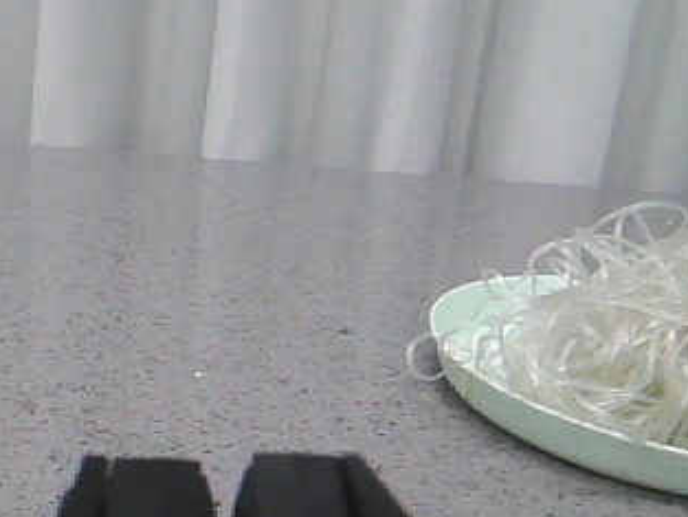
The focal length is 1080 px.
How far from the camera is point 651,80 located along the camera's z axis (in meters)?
0.843

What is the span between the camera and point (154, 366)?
417mm

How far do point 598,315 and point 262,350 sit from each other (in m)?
0.138

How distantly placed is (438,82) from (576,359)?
0.464 meters

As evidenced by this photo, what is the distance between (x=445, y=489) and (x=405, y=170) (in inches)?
19.15

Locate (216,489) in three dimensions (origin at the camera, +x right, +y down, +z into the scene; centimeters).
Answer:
(-4.0, 7.2, 33.4)

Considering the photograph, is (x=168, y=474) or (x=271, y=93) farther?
(x=271, y=93)

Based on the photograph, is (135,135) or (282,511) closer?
(282,511)

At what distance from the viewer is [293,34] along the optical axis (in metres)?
0.791

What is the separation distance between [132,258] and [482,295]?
17.8 centimetres

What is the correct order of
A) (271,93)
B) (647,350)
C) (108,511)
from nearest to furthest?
(108,511)
(647,350)
(271,93)

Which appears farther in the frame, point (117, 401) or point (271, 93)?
point (271, 93)

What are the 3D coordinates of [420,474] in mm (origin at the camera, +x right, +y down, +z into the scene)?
(25, 72, 363)

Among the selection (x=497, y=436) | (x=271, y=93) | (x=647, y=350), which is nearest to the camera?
(x=647, y=350)

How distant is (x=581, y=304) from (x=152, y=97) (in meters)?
0.488

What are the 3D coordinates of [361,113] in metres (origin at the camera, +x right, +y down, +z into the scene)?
(0.013, -0.109, 0.819)

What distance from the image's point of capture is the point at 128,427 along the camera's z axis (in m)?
0.366

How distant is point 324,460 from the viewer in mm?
115

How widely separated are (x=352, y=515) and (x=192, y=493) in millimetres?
16

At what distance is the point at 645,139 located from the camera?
0.858 meters

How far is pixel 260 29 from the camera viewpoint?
2.541 ft

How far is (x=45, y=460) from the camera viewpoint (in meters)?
0.336

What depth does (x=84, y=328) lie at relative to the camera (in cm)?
44.4
